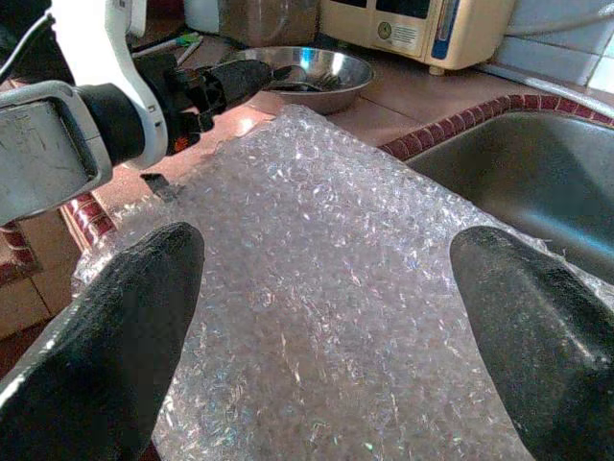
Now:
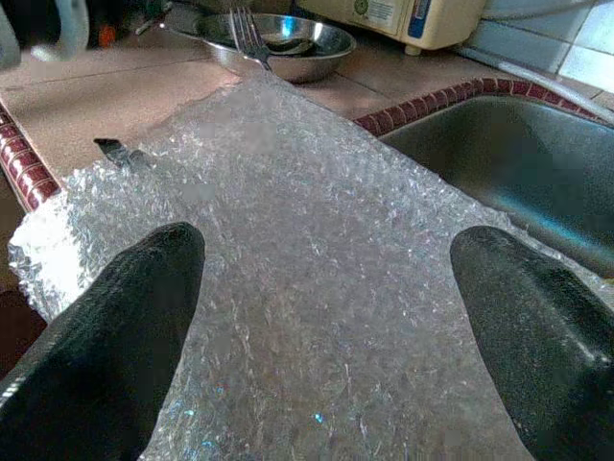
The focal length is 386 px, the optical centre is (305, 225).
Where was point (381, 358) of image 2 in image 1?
[425, 388]
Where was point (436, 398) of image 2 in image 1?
[483, 427]
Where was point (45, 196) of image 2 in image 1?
[100, 232]
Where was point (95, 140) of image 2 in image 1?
[141, 175]
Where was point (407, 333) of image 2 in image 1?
[449, 363]
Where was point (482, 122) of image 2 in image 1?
[510, 139]
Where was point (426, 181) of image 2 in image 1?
[460, 209]
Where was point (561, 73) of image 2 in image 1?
[591, 85]
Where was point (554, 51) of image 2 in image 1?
[583, 64]
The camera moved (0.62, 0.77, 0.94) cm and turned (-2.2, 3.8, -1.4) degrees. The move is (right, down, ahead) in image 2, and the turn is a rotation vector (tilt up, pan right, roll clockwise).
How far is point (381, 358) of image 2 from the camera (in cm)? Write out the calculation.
Match in image 1: (425, 388)
Lens distortion: small
With the camera's turn undone = (425, 388) rotated by (2.2, -3.8, 1.4) degrees = (392, 371)
Disparity in y = 371 - 358 = 13 px
Pixels from centre = 371 - 225 = 146 px
Depth = (focal length * move down - pixels from centre * move ahead) / disparity = (386 * 0.77 - 146 * 0.94) / 13 = (297.22 - 137.24) / 13 = 159.98 / 13 = 12.3 cm
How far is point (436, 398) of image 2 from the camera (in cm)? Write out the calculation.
Match in image 1: (483, 427)
Lens distortion: small
With the camera's turn undone = (483, 427) rotated by (2.2, -3.8, 1.4) degrees = (445, 407)
Disparity in x = 445 - 436 = 9 px, too small to triangulate
Depth by eye: about 11.8 cm
